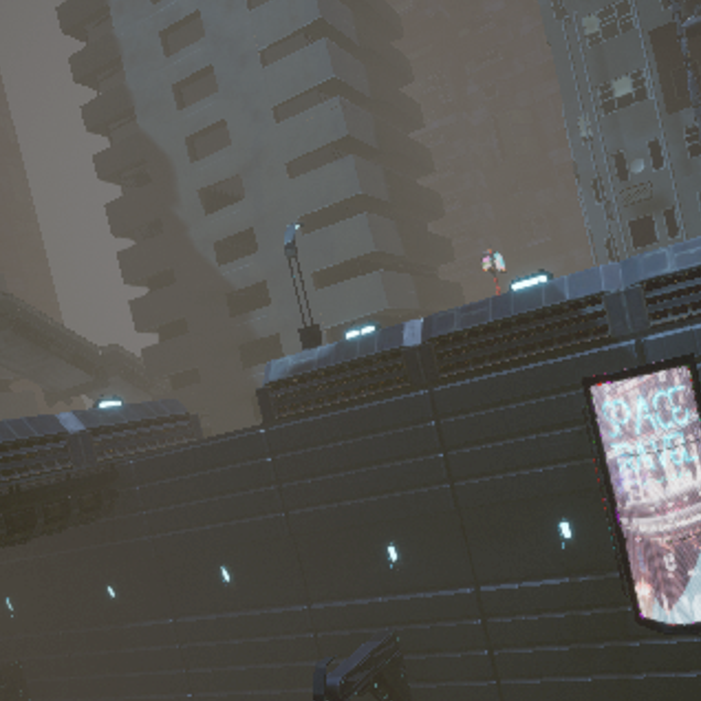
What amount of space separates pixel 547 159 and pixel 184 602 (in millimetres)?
53016

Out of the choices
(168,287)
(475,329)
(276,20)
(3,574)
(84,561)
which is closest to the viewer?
(475,329)

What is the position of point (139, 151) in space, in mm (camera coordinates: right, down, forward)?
(-12031, -11355, 44298)

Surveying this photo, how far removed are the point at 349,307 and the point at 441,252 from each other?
10.4 metres

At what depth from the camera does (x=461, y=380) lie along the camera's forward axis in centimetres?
2025

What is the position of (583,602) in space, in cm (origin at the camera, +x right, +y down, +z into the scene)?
(641, 696, 1821)

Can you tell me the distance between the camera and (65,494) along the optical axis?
81.2ft

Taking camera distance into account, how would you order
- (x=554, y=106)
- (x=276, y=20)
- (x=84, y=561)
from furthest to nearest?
(x=554, y=106)
(x=276, y=20)
(x=84, y=561)

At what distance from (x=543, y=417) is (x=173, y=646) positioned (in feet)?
53.8

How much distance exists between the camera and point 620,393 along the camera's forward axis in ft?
58.0

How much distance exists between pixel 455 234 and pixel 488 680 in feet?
164

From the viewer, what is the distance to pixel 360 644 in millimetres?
21695

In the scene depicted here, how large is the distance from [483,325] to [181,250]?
2724cm

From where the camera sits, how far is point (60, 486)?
24286 mm

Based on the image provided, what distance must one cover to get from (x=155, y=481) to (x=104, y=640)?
705 cm

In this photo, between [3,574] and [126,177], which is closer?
[3,574]

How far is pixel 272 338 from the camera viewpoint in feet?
133

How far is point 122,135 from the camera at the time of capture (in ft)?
150

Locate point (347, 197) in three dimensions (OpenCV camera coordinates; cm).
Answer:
(2, -768, 3763)

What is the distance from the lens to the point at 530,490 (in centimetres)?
1888

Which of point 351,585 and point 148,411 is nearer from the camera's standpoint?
point 351,585

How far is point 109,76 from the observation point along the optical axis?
150ft

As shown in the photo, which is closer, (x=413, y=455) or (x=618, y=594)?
(x=618, y=594)
